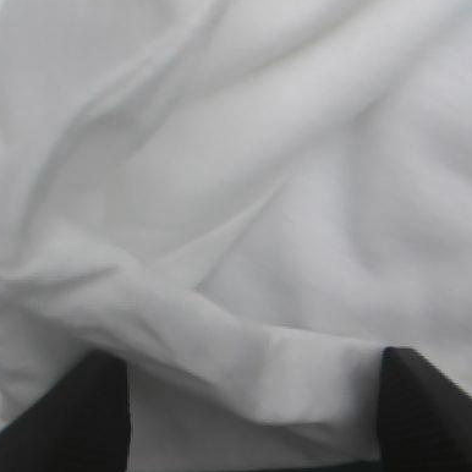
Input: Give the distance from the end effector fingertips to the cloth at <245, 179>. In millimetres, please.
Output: 44
